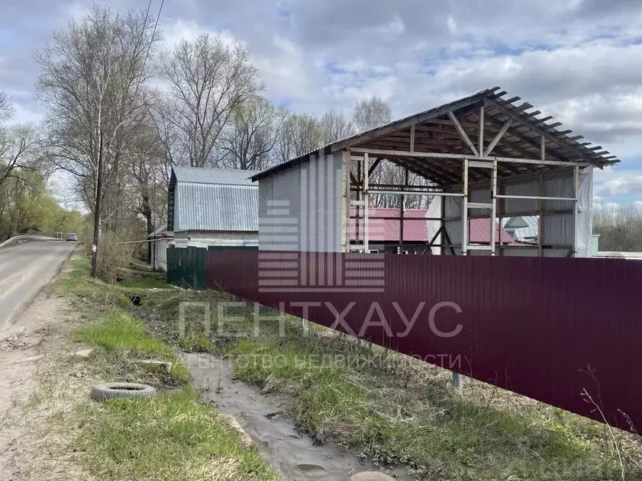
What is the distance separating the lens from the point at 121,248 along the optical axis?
76.3 ft

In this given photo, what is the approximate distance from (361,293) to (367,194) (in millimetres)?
3359

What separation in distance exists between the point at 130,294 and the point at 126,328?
8.62 meters

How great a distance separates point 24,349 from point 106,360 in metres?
1.69

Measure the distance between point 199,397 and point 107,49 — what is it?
28512mm

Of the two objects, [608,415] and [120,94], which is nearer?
[608,415]

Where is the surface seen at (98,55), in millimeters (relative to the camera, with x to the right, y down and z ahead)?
(-12189, -10165, 29975)

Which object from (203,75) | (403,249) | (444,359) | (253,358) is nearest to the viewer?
(444,359)

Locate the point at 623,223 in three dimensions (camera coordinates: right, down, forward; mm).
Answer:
(36988, -2032, 66186)

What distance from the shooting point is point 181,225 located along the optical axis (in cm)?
2735

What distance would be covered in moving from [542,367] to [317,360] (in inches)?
152

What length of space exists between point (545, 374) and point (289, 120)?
2005 inches

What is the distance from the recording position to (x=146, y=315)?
45.8 ft

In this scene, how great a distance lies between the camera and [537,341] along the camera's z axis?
5319mm

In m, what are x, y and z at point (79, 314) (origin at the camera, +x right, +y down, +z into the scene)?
(-5.24, 1.61, 11.66)

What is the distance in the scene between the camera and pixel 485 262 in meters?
6.15

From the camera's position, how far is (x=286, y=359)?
8.37 m

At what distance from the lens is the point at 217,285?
18247 millimetres

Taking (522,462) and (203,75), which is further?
(203,75)

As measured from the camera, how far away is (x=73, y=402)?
5525 mm

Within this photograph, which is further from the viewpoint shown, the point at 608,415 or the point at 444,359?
the point at 444,359

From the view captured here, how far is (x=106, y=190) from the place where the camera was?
31.2m

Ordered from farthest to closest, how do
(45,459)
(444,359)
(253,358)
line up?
(253,358) > (444,359) > (45,459)
